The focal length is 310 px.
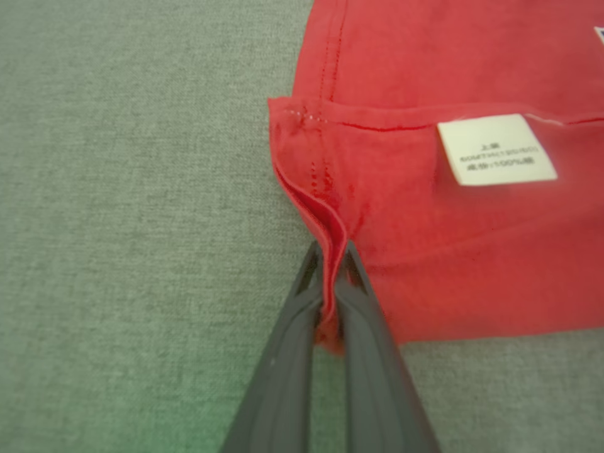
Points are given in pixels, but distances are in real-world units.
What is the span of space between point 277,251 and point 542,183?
0.315 feet

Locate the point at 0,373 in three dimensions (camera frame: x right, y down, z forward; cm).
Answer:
(-9.7, 4.7, 9.7)

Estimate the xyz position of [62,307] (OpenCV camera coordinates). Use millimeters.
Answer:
(-78, 27, 102)

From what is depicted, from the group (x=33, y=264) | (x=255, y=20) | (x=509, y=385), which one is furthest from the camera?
(x=255, y=20)

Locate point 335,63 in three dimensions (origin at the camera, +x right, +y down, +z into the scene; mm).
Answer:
(14, -69, 129)

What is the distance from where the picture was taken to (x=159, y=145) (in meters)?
0.12

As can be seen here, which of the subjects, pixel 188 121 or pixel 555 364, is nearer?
pixel 555 364

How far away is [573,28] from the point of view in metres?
0.13

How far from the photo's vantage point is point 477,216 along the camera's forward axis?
98mm

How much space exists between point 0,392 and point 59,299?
0.109 feet

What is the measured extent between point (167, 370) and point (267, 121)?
0.303 ft

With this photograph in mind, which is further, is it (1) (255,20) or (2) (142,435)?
(1) (255,20)

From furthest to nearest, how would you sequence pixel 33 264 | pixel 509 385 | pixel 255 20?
pixel 255 20, pixel 33 264, pixel 509 385

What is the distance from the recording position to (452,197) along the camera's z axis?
0.10 m

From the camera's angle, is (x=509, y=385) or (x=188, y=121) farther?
(x=188, y=121)

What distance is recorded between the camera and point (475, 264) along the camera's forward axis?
93 millimetres

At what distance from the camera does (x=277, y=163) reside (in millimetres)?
106

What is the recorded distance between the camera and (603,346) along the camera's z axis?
85 mm

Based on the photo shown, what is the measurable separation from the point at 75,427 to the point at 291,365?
0.255 ft

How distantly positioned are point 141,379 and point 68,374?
0.078 feet

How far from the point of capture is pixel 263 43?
13.3 cm

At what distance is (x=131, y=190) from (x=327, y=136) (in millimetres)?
73

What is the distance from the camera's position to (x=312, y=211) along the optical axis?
9.7 cm
